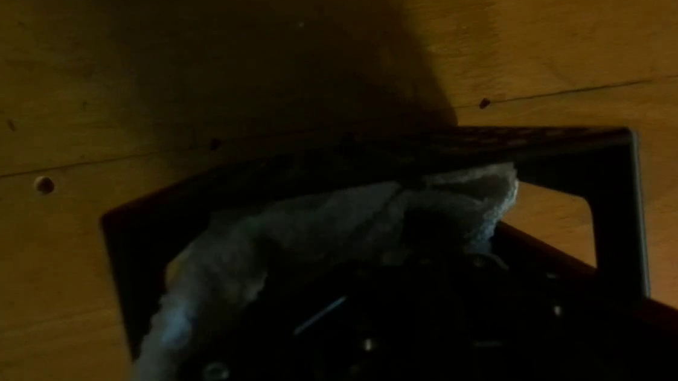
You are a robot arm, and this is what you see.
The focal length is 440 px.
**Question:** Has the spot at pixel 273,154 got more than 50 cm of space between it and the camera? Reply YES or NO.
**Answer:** NO.

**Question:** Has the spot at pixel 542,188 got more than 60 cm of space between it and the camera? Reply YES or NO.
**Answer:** NO.

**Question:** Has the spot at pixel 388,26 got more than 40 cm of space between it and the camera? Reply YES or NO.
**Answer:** NO.

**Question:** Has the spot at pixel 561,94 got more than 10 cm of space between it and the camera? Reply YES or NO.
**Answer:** YES.

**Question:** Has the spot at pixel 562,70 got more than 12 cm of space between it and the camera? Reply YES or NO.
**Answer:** YES.

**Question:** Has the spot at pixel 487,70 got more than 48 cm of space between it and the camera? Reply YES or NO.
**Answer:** NO.

